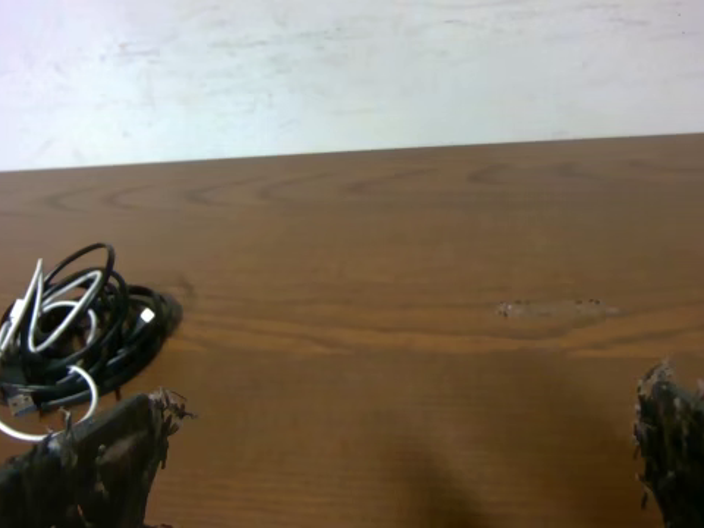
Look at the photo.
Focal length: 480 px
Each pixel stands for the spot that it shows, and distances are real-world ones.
Pixel <63, 311> is how far from pixel <138, 294>? No need to be exact. Tell me briefly.

Best guess: 0.05 metres.

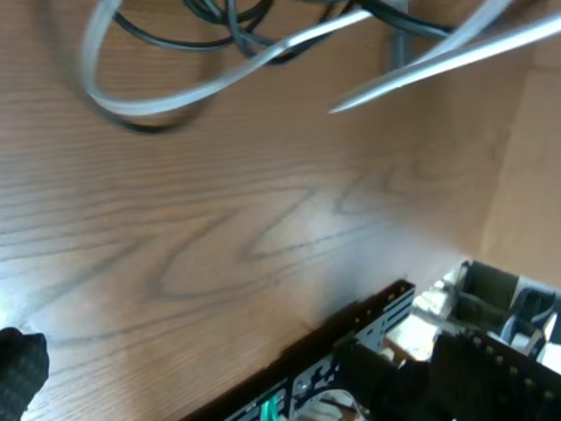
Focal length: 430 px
Pixel <11, 255> is how far from pixel <449, 149>? No need to be exact. Tell me briefly.

Best guess: 0.61 metres.

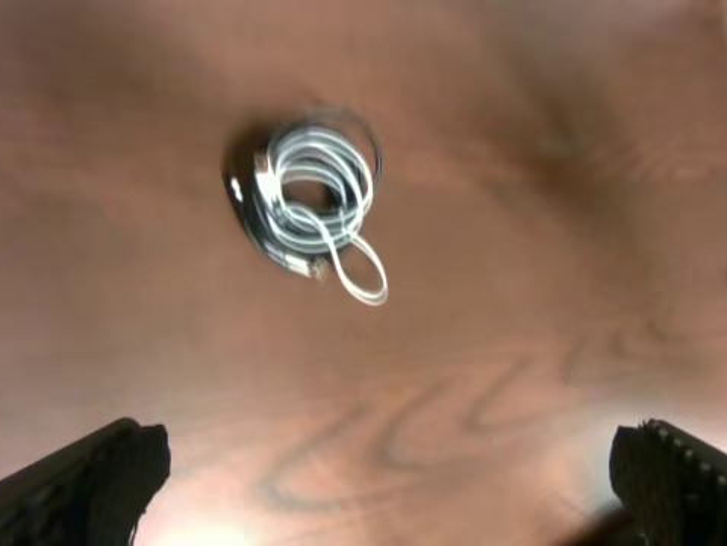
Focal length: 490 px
Pixel <297, 152> is how far from pixel <114, 170>? No need to be exact. Tell me briefly.

Best guess: 0.12 metres.

